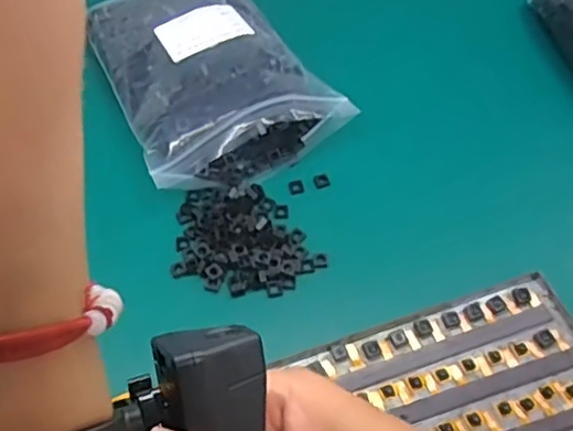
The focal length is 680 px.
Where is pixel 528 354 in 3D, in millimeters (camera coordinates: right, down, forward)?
(132, 77, 382)

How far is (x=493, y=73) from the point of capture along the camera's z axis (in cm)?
56.0

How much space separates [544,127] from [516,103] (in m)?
0.029

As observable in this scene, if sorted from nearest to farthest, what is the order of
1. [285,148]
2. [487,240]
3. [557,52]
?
[285,148]
[557,52]
[487,240]

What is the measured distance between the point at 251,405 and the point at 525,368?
23.5 centimetres

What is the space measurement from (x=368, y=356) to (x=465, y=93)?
0.283 metres

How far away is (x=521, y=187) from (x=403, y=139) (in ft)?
0.355

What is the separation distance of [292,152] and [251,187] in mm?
39

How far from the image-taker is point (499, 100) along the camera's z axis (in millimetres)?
559

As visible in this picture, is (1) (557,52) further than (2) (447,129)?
No

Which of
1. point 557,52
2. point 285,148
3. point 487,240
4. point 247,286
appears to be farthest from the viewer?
point 487,240

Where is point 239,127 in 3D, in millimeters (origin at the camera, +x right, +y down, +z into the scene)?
(-29, -53, 417)

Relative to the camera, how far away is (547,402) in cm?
36.8

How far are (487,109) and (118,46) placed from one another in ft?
0.963

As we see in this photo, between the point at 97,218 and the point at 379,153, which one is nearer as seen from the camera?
the point at 97,218

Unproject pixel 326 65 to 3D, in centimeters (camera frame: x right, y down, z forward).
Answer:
(3.6, -13.7, 64.1)

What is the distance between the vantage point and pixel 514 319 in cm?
39.5

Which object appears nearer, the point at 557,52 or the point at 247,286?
the point at 247,286

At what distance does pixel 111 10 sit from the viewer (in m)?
0.494

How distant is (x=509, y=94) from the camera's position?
55.2cm

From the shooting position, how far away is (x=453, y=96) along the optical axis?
58.2cm

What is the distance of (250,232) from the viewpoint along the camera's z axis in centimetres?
41.4

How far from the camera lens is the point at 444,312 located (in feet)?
1.299
